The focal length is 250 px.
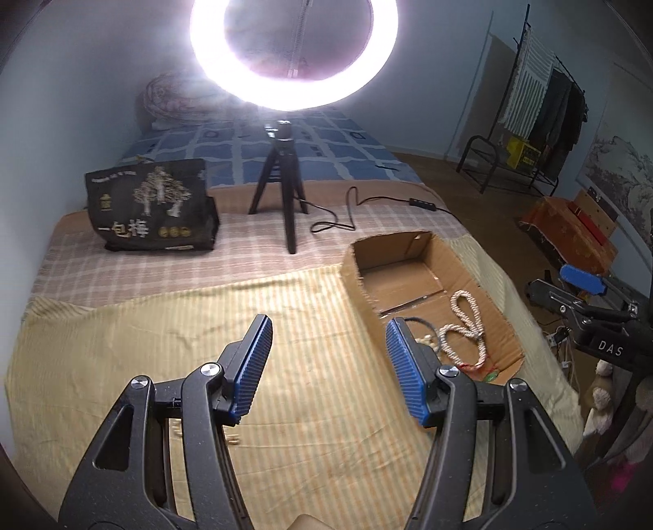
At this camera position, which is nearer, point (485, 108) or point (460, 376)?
point (460, 376)

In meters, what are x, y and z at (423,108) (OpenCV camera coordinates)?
(0.723, -1.129, 1.557)

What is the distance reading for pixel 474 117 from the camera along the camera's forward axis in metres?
1.660

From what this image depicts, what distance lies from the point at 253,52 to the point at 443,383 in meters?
0.344

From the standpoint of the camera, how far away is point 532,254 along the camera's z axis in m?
1.175

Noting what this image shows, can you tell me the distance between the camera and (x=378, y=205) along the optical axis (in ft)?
1.760

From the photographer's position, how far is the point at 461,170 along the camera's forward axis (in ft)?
6.028

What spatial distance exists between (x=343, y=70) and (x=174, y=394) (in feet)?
1.201

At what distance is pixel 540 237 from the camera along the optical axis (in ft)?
3.989

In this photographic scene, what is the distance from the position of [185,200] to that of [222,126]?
2.329 feet

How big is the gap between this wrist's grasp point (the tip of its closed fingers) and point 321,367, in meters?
0.168

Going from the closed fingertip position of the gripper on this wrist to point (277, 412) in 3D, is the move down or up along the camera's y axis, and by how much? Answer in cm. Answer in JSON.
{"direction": "down", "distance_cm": 12.8}

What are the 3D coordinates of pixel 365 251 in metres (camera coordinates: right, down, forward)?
(0.054, -0.009, 0.357)

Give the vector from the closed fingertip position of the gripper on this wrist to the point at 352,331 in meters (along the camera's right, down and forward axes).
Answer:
(0.031, 0.059, 0.179)

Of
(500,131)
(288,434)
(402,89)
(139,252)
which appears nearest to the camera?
(288,434)

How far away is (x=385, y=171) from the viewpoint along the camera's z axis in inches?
28.06

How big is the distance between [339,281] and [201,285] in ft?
0.654

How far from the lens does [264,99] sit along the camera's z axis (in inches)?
10.44

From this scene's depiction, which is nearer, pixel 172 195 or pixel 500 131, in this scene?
pixel 172 195

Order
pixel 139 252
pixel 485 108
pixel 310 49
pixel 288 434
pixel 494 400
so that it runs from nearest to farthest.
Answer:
pixel 494 400 → pixel 288 434 → pixel 310 49 → pixel 139 252 → pixel 485 108

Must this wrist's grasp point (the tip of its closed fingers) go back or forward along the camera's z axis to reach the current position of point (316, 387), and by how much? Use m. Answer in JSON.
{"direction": "forward", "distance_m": 0.122}

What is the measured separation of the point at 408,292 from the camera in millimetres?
364

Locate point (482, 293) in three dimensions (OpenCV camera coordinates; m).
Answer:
(0.225, 0.051, 0.313)

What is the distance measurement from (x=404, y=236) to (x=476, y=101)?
208.2 cm

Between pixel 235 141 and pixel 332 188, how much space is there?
0.423 meters

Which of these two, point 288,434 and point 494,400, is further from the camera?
point 288,434

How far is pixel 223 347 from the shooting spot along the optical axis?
266 mm
